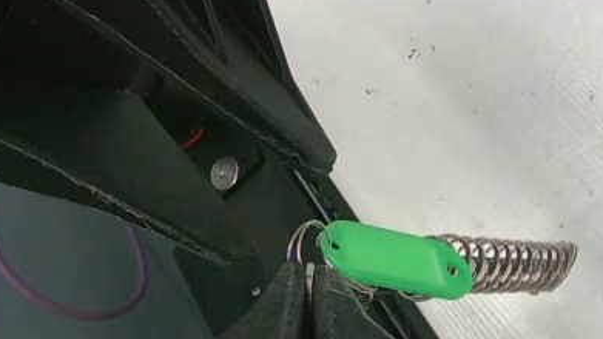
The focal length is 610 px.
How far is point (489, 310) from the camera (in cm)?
39.2
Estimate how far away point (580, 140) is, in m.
0.381
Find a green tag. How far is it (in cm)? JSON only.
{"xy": [373, 256], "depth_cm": 17.2}
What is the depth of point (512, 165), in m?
0.400
